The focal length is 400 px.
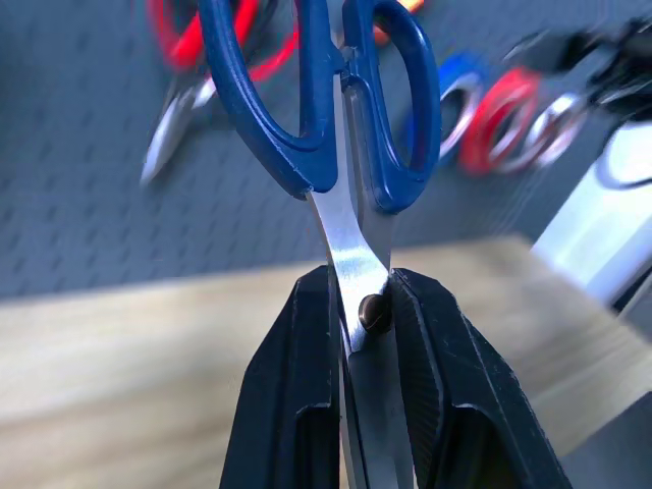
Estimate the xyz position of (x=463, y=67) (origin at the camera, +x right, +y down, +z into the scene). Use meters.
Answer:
(0.127, -0.168, 0.368)

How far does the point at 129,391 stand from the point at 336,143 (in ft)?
0.890

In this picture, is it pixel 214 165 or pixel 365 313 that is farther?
pixel 214 165

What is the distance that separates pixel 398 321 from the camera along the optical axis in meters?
0.086

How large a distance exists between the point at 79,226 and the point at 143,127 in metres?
0.097

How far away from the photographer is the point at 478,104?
0.403 meters

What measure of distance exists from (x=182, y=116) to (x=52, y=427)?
0.228 metres

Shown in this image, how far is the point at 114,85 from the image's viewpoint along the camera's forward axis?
25.4cm

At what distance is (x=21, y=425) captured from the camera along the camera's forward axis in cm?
25.6

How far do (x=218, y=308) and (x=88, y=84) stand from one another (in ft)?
0.685

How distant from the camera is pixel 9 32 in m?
0.220

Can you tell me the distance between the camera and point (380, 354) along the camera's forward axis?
0.303ft

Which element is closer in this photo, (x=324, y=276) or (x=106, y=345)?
(x=324, y=276)

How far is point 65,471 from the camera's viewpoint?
0.244m

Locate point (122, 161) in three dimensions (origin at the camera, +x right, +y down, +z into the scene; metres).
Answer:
(-0.148, -0.064, 0.291)

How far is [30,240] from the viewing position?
299mm

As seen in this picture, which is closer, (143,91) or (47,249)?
(143,91)
